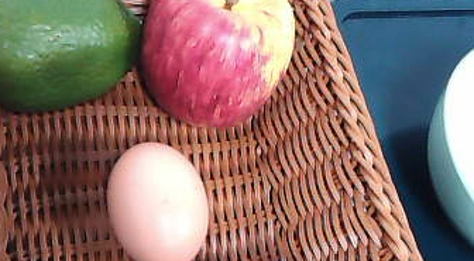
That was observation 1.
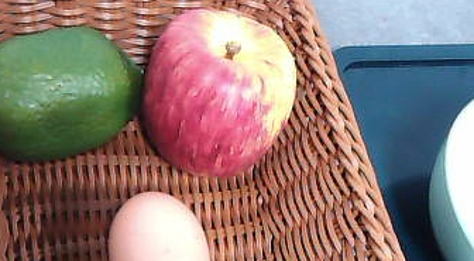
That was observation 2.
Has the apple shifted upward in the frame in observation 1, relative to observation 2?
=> yes
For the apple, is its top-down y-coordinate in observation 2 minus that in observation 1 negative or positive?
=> positive
